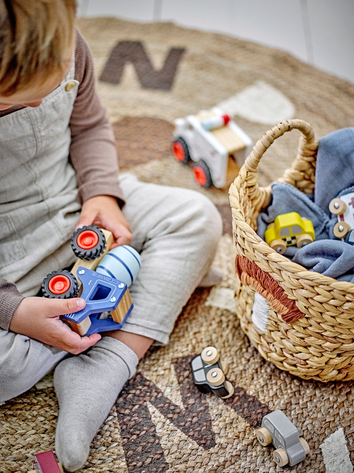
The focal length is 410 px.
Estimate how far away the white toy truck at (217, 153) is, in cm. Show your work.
Endpoints: (176, 119), (232, 181)
Actual span: about 18.9 cm
Span in pixels = sqrt((232 - 176)^2 + (181 - 119)^2) = 84 px
Distance = focal length * actual span / span in pixels = 410 * 18.9 / 84 = 92.2 cm
